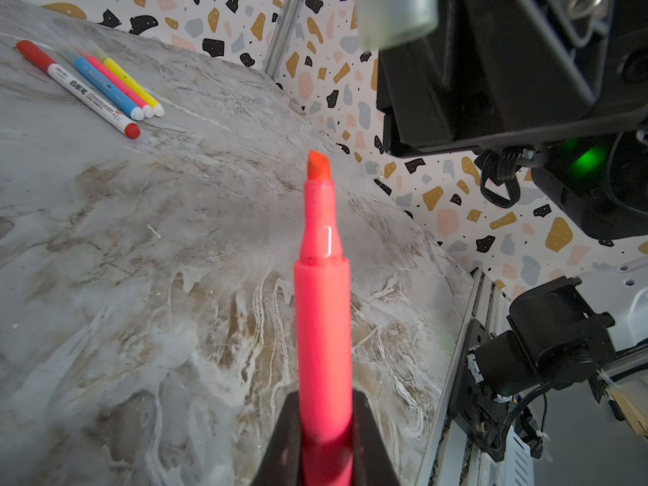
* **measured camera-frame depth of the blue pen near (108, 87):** 34 cm.
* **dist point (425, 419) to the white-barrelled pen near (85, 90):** 49 cm.
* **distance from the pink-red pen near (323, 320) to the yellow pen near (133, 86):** 44 cm.
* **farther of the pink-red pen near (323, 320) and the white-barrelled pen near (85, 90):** The white-barrelled pen.
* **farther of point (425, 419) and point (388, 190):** Point (388, 190).
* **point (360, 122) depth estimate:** 70 cm.
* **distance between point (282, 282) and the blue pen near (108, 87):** 30 cm.
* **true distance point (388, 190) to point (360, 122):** 17 cm.
